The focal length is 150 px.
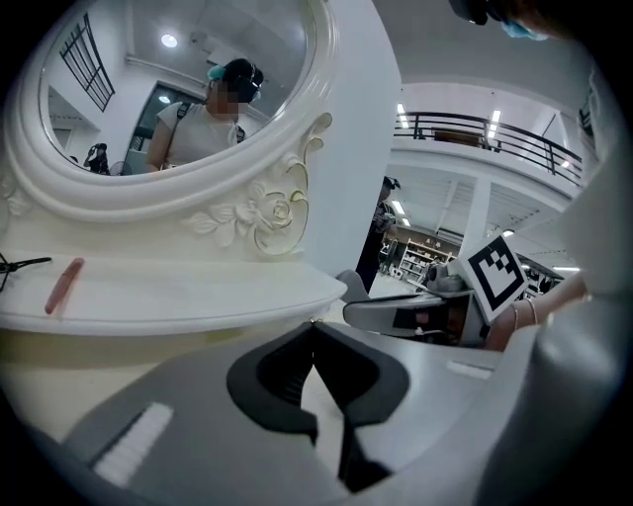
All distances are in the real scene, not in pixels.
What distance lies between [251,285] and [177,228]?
124 mm

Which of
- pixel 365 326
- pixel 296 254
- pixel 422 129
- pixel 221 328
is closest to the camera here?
pixel 221 328

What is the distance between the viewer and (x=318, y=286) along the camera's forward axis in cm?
24.9

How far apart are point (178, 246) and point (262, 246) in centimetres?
13.2

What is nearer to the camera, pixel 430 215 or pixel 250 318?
pixel 250 318

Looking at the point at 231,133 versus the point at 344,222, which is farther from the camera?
the point at 344,222

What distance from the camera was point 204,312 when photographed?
0.353 feet

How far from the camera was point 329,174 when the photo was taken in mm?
380

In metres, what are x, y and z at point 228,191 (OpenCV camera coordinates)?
(-0.119, -0.083, 0.183)

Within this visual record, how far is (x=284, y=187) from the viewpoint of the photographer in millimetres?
252

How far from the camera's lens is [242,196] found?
204mm

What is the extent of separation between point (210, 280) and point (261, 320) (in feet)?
0.275

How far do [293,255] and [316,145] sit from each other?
0.761ft

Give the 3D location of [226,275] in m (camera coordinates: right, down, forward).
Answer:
(-0.120, 0.033, 0.185)

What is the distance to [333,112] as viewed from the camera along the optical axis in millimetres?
304

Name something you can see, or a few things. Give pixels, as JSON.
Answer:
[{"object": "stick", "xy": [64, 286]}, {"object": "oval mirror", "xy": [179, 100]}]

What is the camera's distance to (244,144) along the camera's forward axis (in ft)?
0.543

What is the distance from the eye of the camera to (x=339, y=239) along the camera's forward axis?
53.7cm
